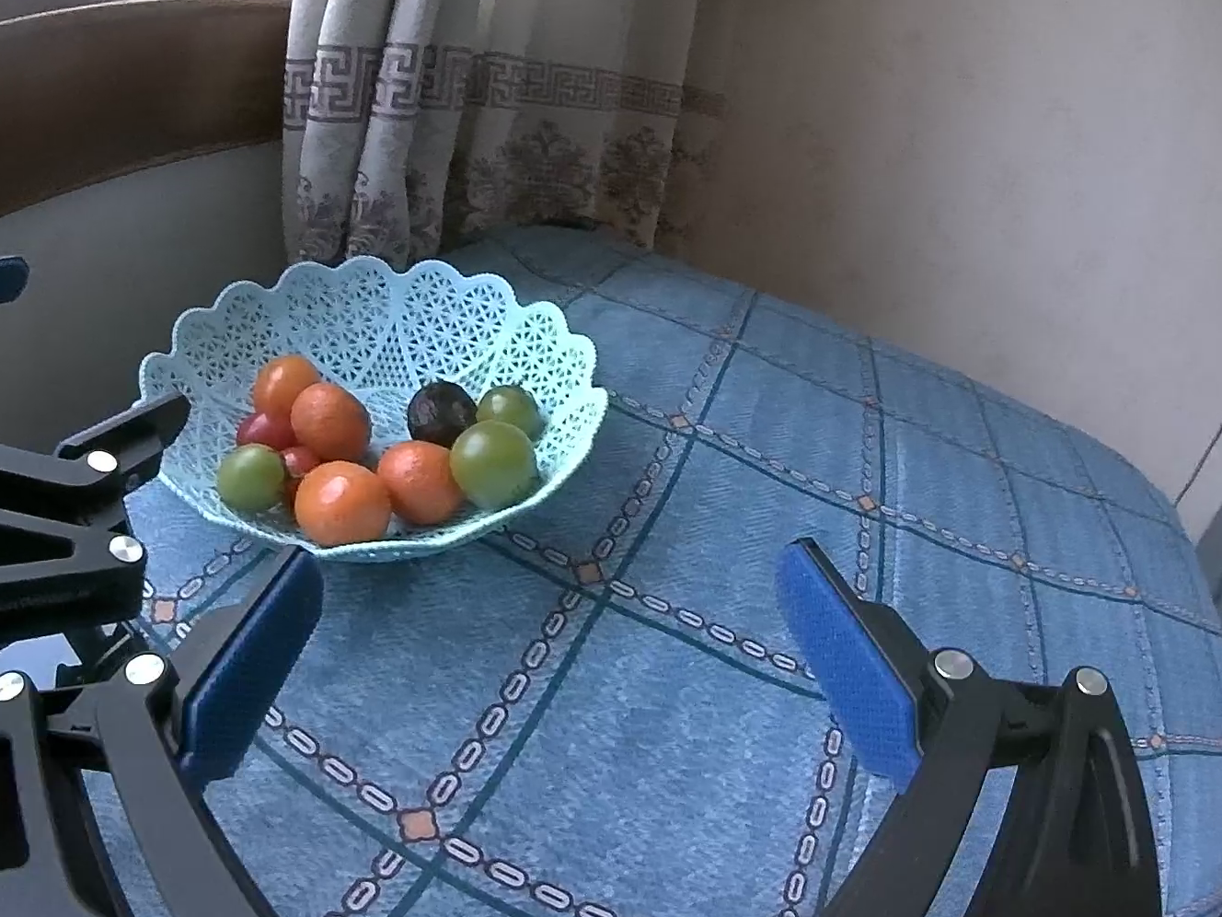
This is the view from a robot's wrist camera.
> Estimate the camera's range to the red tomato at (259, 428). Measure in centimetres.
23.5 cm
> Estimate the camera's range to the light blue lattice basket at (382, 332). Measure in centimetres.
32.6 cm
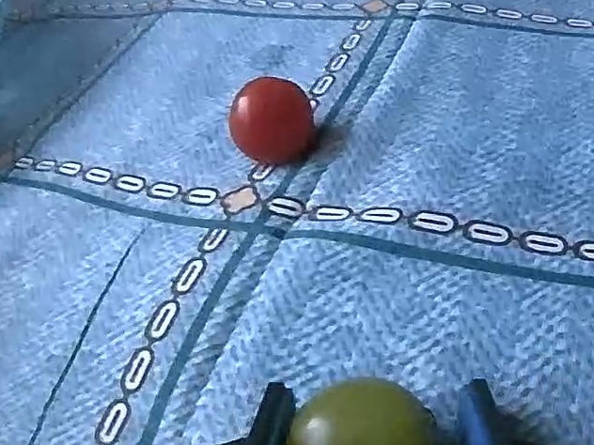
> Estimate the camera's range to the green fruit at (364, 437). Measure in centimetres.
10.3 cm
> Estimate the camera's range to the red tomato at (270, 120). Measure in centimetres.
17.9 cm
